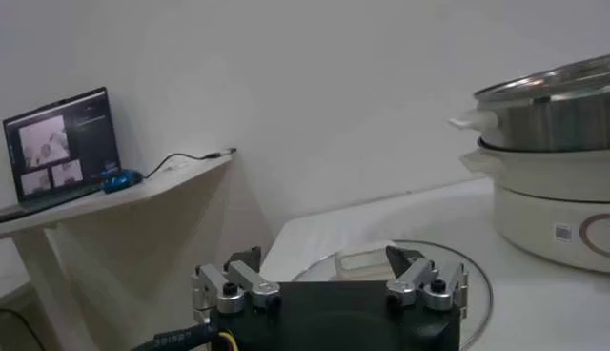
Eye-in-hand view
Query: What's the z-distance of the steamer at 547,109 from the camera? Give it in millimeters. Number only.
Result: 326
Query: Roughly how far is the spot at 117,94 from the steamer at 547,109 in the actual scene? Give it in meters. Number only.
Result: 0.929
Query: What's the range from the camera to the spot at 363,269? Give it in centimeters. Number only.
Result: 42.9
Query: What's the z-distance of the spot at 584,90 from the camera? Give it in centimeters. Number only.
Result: 29.8
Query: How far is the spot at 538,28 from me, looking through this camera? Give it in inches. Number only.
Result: 26.0
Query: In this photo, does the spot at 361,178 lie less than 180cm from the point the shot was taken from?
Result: Yes.
